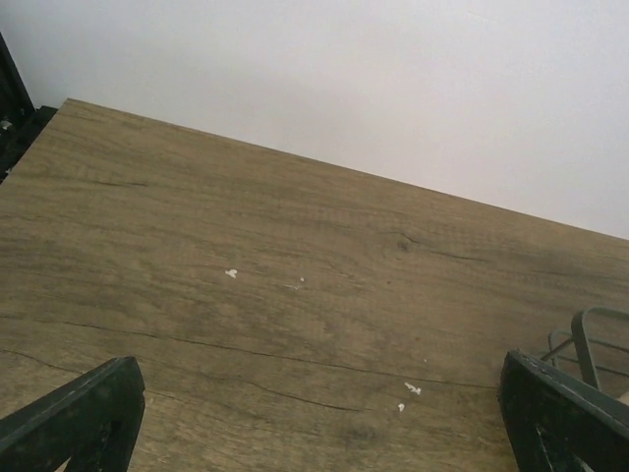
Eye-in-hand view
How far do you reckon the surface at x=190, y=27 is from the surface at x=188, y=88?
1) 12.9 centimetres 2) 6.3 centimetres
2

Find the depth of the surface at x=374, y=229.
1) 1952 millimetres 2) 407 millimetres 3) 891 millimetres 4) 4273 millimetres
2

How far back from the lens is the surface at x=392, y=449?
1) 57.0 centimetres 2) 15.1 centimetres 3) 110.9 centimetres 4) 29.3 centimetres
4

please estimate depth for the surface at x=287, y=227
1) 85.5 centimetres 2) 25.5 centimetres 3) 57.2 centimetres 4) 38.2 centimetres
4

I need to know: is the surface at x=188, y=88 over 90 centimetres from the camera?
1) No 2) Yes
1

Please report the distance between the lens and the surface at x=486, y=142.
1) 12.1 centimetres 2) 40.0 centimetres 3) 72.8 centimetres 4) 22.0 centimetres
2

